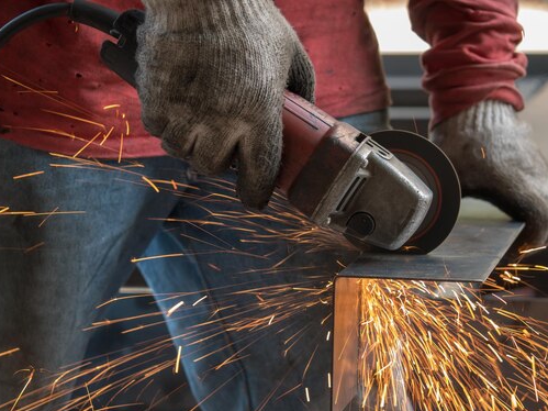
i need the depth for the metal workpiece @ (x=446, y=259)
106.9 cm
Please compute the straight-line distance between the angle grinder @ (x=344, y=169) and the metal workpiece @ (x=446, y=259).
11.3 cm
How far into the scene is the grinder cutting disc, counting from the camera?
112.1 cm
